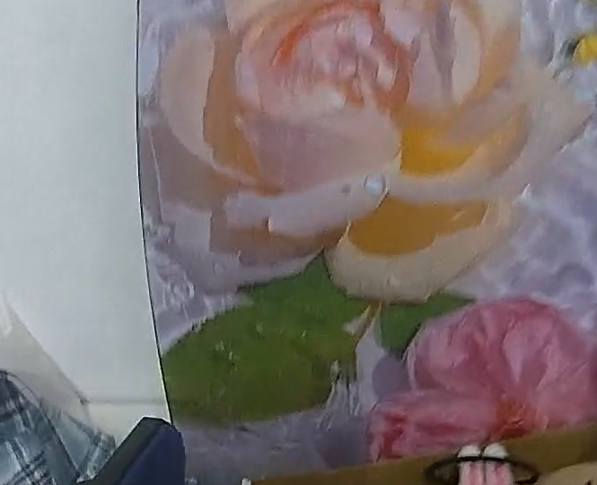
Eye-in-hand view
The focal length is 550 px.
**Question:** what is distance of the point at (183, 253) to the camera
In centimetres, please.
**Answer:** about 25.8 centimetres

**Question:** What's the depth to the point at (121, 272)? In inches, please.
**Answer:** about 12.4 inches

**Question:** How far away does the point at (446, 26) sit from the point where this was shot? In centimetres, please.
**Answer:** about 22.4 centimetres

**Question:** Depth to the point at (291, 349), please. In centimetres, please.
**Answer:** about 27.1 centimetres

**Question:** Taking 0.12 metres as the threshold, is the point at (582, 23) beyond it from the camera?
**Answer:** yes

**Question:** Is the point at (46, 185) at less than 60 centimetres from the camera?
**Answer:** yes

